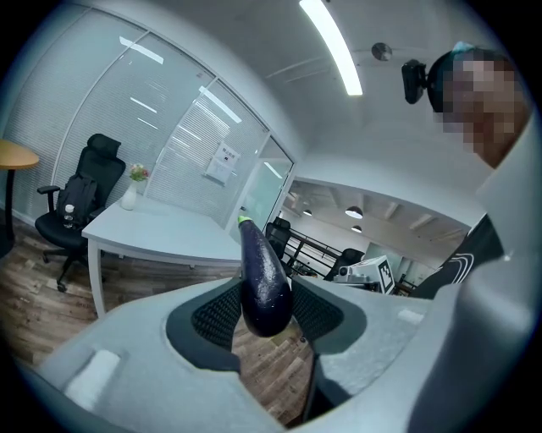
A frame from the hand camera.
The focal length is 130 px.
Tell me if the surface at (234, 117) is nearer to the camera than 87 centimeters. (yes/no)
no

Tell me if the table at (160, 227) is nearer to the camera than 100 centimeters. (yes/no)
yes

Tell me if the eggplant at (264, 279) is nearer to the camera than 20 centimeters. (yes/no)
yes

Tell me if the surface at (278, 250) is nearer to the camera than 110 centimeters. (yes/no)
no

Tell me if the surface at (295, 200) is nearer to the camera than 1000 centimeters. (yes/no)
yes

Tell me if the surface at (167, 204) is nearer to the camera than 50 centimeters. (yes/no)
no

